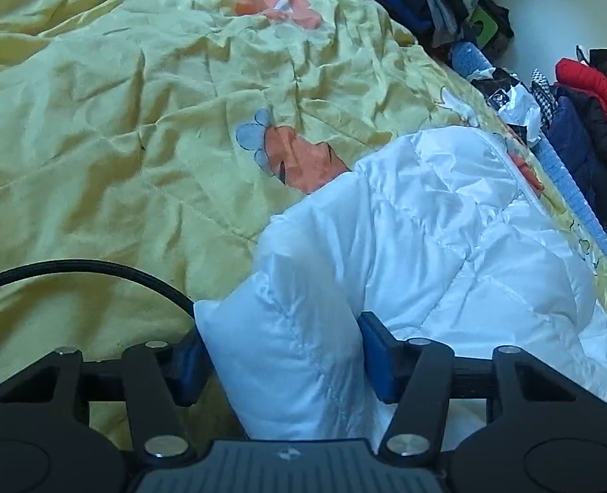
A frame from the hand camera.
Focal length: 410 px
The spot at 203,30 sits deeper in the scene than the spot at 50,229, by 115 millimeters.
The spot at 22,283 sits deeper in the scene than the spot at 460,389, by 27 millimeters.
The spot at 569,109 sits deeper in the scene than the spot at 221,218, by 1047 millimeters.
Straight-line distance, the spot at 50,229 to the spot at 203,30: 183 millimeters.
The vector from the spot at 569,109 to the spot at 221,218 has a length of 1537 millimeters.
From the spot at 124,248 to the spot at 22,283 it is 43 millimeters.
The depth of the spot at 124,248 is 148 millimeters.
